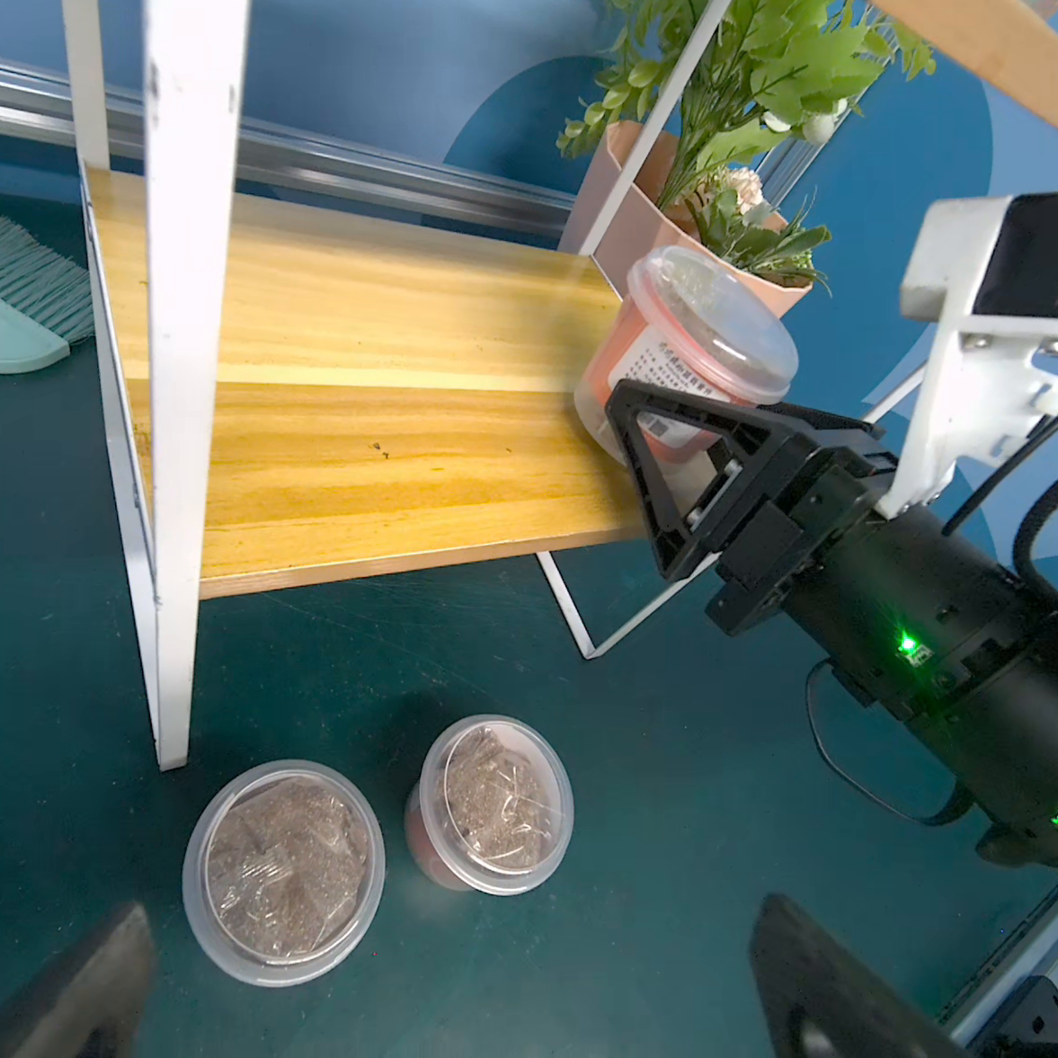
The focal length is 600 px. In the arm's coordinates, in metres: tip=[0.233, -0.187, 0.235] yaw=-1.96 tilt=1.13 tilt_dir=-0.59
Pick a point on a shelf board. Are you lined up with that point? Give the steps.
Shelf board: pixel (406, 344)
Spot straight below the gripper: (283, 969)
Error right in the picture: about 0.004 m
Error up in the picture: about 0.217 m
Picture right, in the arm's axes = (cos(yaw), sin(yaw)) = (cos(-1.96), sin(-1.96)) = (-0.379, -0.925)
Picture up, in the arm's axes = (-sin(yaw), cos(yaw)) = (0.925, -0.379)
Move = error right * picture right + error up * picture up = 0.004 * (-0.379, -0.925) + 0.217 * (0.925, -0.379) = (0.199, -0.086) m
Target = tip + move = (0.233, -0.187) + (0.199, -0.086) = (0.432, -0.273) m
Distance to move = sqrt(0.199^2 + (-0.086)^2) = 0.217 m
Lined up (within 0.02 m)? 0.217 >= 0.02, so no
